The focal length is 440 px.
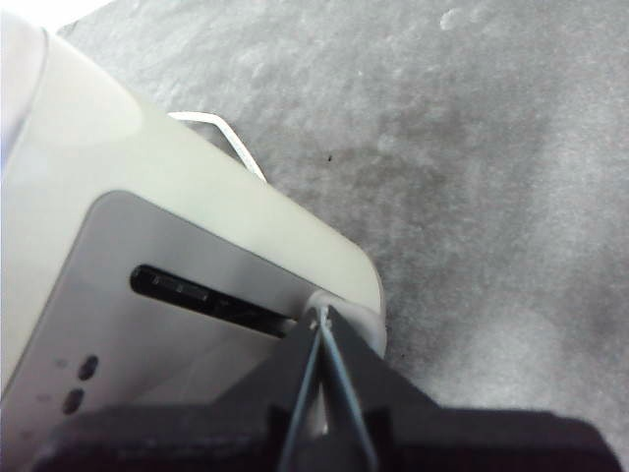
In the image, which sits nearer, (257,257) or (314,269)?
(257,257)

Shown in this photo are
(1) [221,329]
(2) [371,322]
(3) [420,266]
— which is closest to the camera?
(1) [221,329]

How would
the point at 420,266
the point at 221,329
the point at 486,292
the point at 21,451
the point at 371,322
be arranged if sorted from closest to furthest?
the point at 21,451
the point at 221,329
the point at 371,322
the point at 486,292
the point at 420,266

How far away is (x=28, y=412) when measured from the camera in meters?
0.092

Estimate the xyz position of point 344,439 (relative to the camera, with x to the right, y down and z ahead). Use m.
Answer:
(0.005, 0.043, 0.093)

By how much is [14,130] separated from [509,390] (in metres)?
0.176

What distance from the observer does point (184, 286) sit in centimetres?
11.8

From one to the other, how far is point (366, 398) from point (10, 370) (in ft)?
0.230

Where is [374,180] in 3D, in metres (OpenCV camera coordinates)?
(0.029, -0.030, 0.245)

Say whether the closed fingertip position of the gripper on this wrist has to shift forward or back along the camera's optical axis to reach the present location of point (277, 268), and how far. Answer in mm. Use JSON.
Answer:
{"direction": "forward", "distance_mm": 19}

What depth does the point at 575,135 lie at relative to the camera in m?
0.191

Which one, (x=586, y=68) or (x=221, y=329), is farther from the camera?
(x=586, y=68)

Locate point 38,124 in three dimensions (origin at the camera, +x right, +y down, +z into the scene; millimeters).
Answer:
(-58, -23, 91)

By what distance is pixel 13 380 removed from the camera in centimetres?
8.8

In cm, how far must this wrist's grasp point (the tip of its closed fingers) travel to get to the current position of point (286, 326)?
3.0

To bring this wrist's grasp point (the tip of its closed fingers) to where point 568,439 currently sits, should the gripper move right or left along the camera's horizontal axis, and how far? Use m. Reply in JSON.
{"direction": "right", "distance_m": 0.029}

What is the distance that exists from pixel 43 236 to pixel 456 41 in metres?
0.230

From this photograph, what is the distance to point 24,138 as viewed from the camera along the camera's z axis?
88mm

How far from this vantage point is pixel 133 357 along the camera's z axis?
10.7 centimetres

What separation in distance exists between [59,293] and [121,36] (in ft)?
1.887

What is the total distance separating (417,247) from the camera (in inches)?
8.47

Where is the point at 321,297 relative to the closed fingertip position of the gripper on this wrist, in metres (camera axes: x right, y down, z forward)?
(-0.001, -0.007, 0.034)

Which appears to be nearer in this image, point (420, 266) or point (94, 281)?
point (94, 281)

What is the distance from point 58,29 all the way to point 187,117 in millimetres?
544

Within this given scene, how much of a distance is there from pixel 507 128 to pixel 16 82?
0.193 metres

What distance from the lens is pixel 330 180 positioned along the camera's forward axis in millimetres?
263

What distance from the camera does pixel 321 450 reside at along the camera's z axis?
10.3 centimetres
